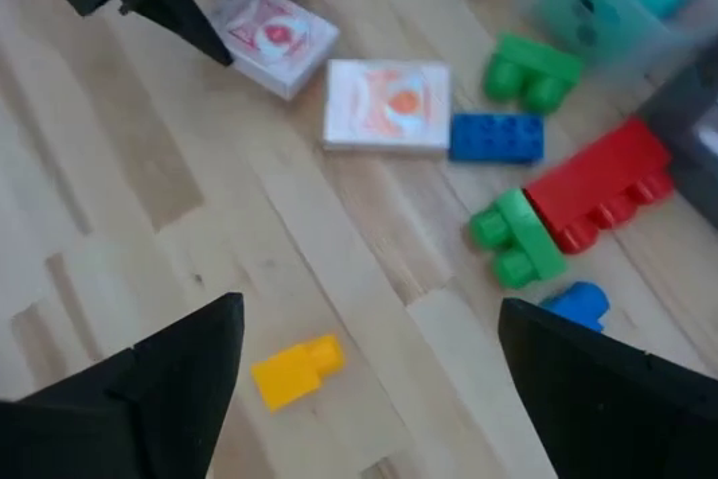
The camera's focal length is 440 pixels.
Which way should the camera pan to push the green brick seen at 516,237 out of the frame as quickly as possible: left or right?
left
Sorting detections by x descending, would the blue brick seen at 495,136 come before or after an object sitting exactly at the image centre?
before
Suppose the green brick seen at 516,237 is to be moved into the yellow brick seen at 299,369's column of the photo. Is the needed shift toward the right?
no
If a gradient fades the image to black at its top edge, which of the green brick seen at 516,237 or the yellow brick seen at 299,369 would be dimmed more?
the green brick
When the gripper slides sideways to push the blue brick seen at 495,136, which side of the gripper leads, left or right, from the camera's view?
right
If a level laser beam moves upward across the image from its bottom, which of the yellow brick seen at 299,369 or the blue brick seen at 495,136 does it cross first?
the yellow brick
